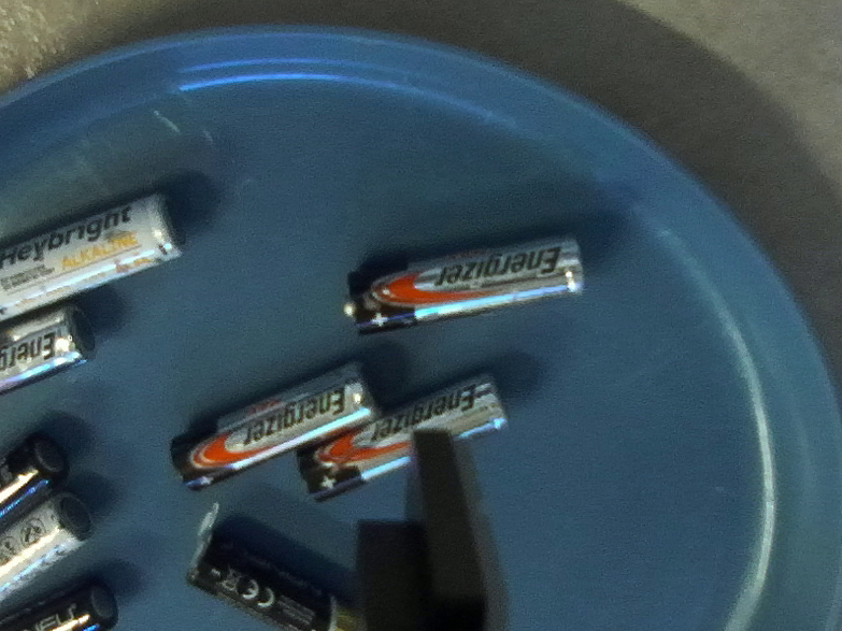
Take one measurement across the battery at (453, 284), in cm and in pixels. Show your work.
Physical size: about 5.0 cm
Edges: (346, 305), (581, 261)
Size in the image = sqrt((581 - 346)^2 + (305 - 261)^2) = 239 px
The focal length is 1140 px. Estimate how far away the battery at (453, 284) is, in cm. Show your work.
Distance from the camera = focal length * physical size / size in the image = 1140 * 5.0 / 239 = 23.8 cm
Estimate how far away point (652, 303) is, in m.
0.252
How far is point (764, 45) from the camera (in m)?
0.230
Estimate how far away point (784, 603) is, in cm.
27.5
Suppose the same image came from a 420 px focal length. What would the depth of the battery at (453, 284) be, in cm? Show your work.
Distance from the camera = focal length * physical size / size in the image = 420 * 5.0 / 239 = 8.8 cm
